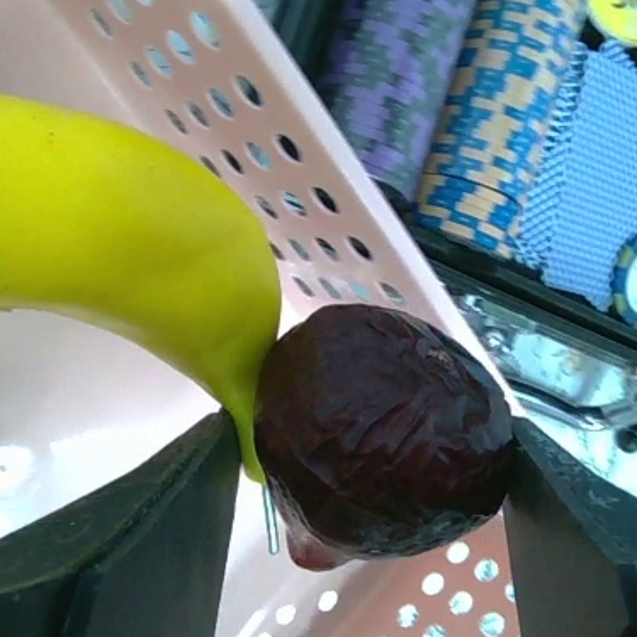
### Looking at the picture, what's the actual width of the red fruit at (383, 413) (cm)?
4.3

### Let me know the depth of the red fruit at (383, 413). I need it in cm.
11.5

